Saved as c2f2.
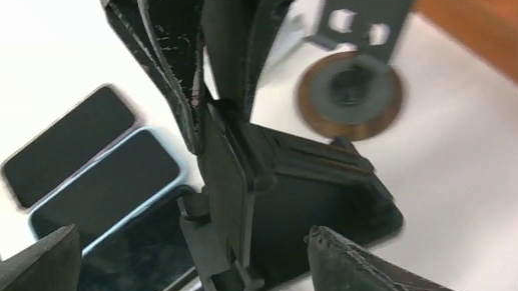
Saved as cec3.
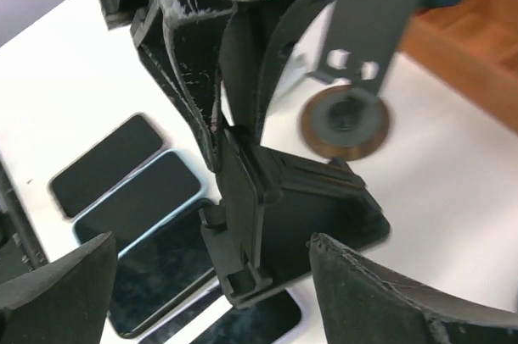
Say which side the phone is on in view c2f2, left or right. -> left
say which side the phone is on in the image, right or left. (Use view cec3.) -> left
